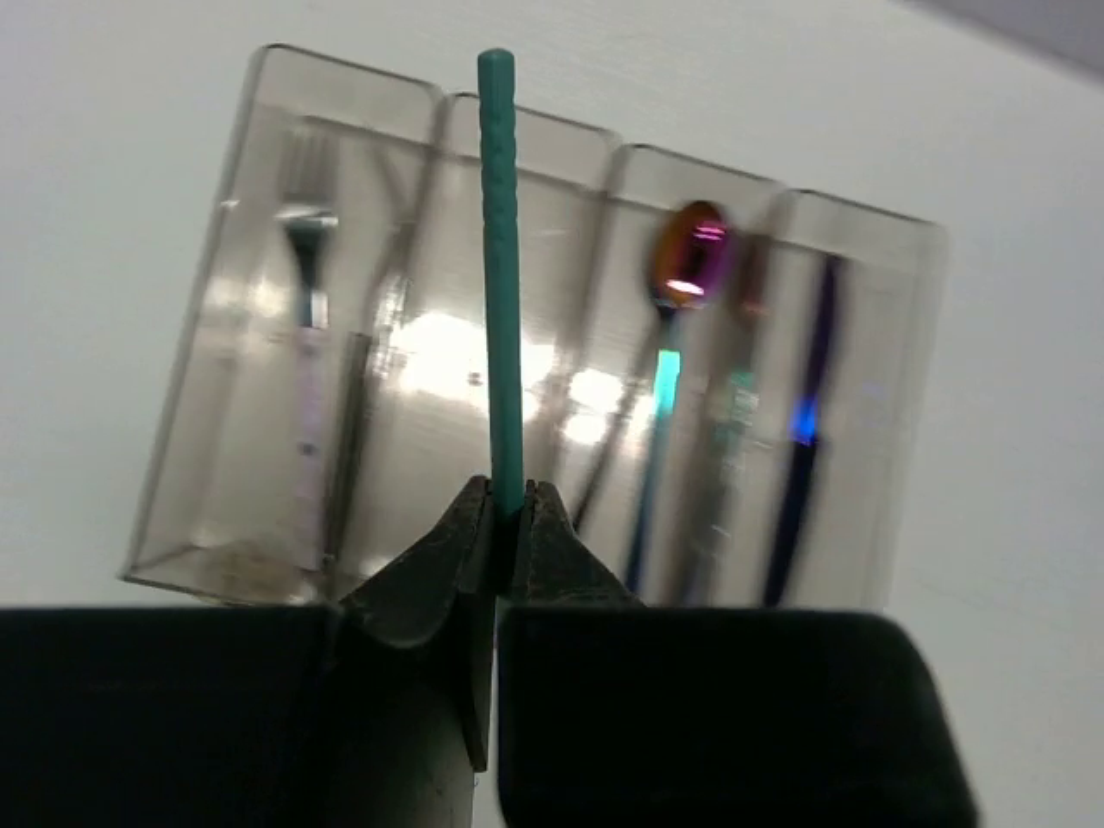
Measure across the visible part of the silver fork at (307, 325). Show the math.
True span ≈ 21.2 cm
Opposite edges: (307, 128), (307, 558)
Apparent span = 558 - 128 = 430 px
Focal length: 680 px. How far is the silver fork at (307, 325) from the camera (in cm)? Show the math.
Distance from the camera = focal length · true span / apparent span = 680 · 21.2 / 430 = 33.5 cm
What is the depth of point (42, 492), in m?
0.32
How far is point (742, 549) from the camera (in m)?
0.36
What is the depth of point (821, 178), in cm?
37.2
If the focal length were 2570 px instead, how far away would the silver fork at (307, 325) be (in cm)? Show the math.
Distance from the camera = focal length · true span / apparent span = 2570 · 21.2 / 430 = 126.7 cm
